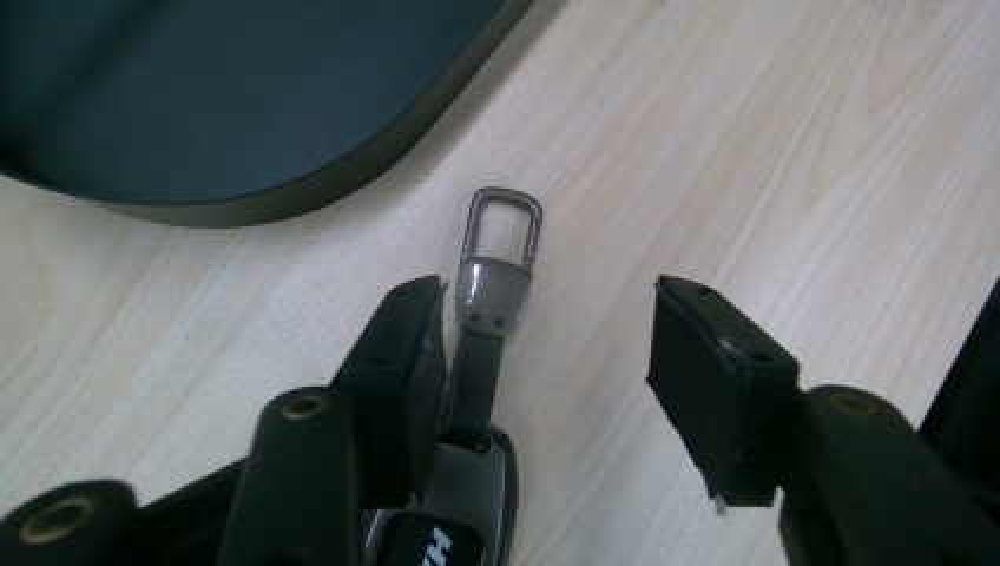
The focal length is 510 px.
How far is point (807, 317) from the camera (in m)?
0.17
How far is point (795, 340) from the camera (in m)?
0.16
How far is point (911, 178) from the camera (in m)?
0.17
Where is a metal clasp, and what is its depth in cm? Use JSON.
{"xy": [494, 281], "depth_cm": 14.2}
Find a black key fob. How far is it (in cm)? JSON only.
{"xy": [454, 529], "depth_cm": 12.6}
